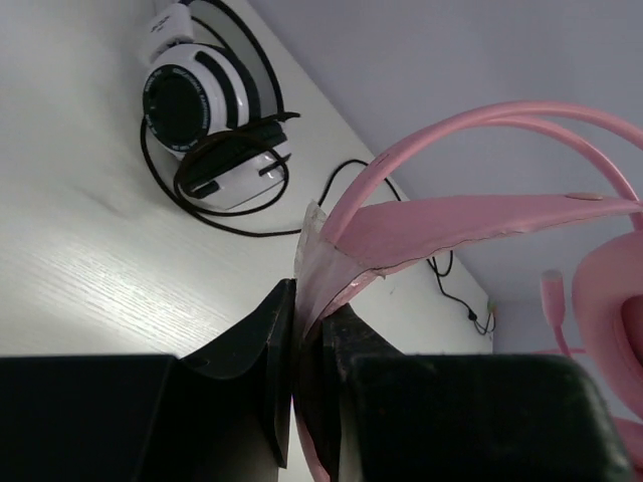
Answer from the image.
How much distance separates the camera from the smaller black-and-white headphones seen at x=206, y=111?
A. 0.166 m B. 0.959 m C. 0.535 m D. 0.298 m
D. 0.298 m
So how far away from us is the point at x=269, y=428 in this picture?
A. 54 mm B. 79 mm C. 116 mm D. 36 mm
B. 79 mm
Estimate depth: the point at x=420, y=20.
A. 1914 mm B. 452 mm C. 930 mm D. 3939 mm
B. 452 mm
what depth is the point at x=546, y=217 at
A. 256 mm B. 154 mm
B. 154 mm
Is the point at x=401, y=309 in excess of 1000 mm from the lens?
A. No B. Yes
A. No
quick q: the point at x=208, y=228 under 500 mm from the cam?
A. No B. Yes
B. Yes
